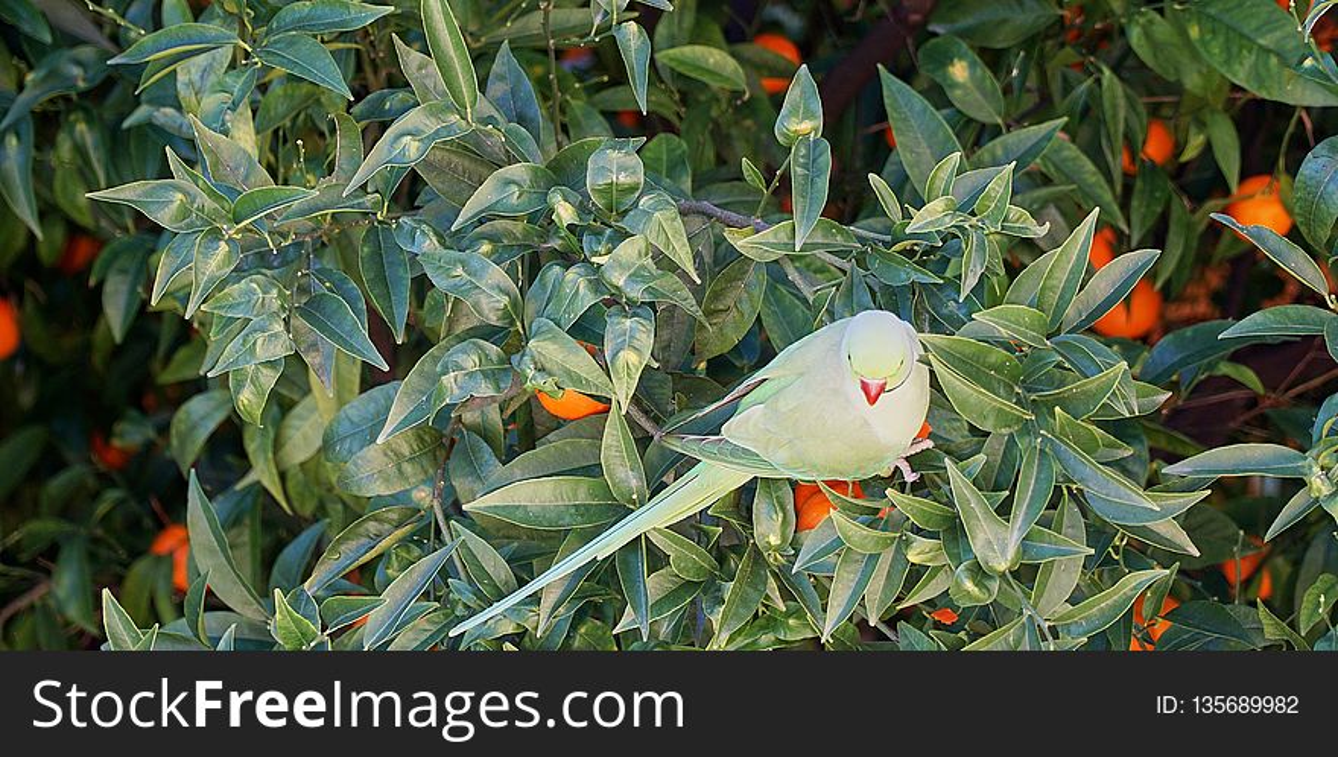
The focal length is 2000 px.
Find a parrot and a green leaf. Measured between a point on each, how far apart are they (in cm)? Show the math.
Parrot: pixel (788, 433), depth ≈ 114.0 cm
Green leaf: pixel (551, 503), depth ≈ 125.1 cm
Offset across the image ≈ 14.9 cm
Depth offset = 125.1 - 114.0 = 11.1 cm
Distance = sqrt(offset across the image^2 + depth offset^2) = sqrt(14.9^2 + 11.1^2) = 18.6 cm
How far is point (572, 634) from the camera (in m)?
1.339
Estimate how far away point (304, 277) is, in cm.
131.1
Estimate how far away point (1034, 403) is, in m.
1.204
